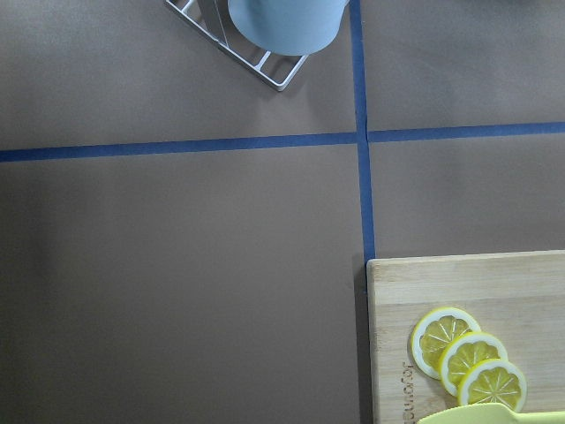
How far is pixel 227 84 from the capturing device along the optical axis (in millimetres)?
355

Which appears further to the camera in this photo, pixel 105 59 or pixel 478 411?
pixel 105 59

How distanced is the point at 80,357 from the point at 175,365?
0.080 m

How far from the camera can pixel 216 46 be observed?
35.5cm

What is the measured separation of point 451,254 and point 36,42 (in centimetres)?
40.2

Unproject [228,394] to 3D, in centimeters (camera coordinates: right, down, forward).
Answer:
(-4.6, 15.3, 34.8)

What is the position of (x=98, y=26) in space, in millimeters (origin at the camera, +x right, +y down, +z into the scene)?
(-159, -163, 353)

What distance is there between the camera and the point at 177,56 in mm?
354

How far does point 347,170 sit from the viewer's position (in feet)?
1.167

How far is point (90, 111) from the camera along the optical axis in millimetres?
351

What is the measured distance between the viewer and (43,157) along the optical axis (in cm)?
34.9

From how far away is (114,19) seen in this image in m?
0.354

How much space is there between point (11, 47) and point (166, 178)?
0.577ft

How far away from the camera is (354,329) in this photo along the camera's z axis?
0.352 meters

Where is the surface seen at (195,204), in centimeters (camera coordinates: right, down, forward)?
(-7.5, -0.9, 35.2)

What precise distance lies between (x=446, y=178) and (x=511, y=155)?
6.2 centimetres

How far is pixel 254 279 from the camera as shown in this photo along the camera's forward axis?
0.351 metres

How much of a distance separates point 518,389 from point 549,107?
243 millimetres

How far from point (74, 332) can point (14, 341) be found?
51 mm

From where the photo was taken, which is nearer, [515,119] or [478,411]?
[478,411]
